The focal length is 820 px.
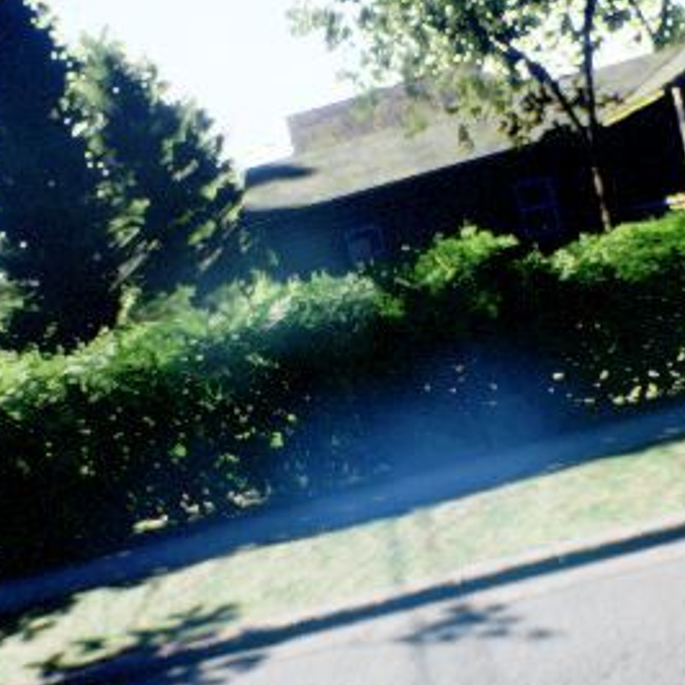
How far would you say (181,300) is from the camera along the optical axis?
683 inches

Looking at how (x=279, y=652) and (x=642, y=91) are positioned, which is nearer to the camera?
(x=279, y=652)

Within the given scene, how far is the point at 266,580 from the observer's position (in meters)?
7.27

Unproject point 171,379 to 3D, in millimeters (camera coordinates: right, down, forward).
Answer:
(-1991, 442, 9487)

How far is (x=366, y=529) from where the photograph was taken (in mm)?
7940

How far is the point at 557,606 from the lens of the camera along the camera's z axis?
220 inches

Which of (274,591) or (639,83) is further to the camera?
(639,83)

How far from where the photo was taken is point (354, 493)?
936 cm

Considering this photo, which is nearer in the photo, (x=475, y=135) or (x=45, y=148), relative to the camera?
(x=45, y=148)

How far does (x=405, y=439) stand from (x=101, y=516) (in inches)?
143

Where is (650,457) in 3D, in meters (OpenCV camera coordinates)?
(2.91, 1.09, 7.81)

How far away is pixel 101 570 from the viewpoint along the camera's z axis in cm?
901

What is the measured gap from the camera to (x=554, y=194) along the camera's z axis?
23.8m

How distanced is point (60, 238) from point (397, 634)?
12.0 m

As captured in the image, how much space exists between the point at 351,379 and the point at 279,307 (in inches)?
46.9

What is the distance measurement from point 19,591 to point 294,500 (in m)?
3.24

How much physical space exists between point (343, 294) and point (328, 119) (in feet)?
131

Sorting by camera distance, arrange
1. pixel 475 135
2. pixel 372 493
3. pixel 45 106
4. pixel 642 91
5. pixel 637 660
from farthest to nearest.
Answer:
pixel 475 135 → pixel 642 91 → pixel 45 106 → pixel 372 493 → pixel 637 660

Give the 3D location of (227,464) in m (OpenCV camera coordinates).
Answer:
(-1.33, 1.42, 9.41)

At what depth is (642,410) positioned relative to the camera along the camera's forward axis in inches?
374

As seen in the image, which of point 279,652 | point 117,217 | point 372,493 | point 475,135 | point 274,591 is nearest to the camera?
point 279,652

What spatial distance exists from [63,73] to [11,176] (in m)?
2.43

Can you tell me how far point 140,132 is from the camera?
24.5 metres
